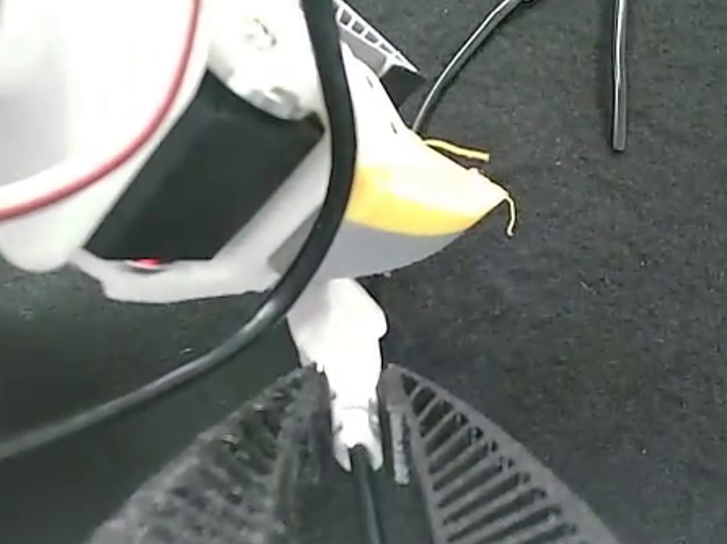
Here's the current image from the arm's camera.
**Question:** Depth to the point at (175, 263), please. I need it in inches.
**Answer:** 4.7 inches

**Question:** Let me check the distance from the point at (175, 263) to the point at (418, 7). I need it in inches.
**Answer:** 6.9 inches

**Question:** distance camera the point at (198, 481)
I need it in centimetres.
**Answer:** 9.9 centimetres

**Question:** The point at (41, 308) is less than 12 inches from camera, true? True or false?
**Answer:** True

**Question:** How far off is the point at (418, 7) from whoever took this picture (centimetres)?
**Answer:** 26.2 centimetres

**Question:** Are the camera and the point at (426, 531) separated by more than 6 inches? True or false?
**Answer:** False

